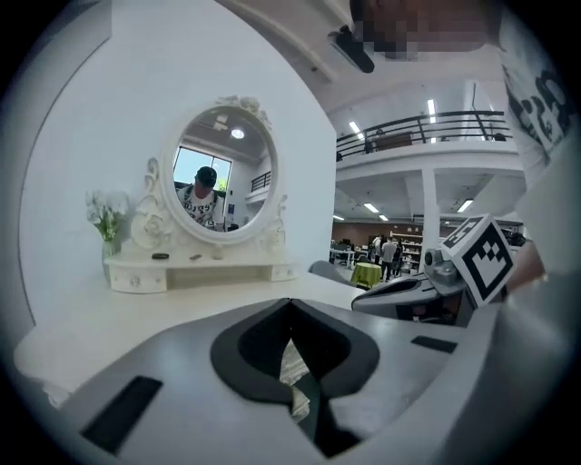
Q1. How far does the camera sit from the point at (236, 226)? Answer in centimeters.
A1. About 61.1 cm from the camera.

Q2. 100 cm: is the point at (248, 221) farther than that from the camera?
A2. No.

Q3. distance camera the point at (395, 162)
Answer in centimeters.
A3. It's roughly 205.2 cm from the lens.

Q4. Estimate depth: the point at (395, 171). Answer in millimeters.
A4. I'd say 2063 mm.

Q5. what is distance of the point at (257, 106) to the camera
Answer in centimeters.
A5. Looks like 54.6 cm.

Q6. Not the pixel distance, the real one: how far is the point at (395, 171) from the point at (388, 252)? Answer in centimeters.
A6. About 239.3 cm apart.

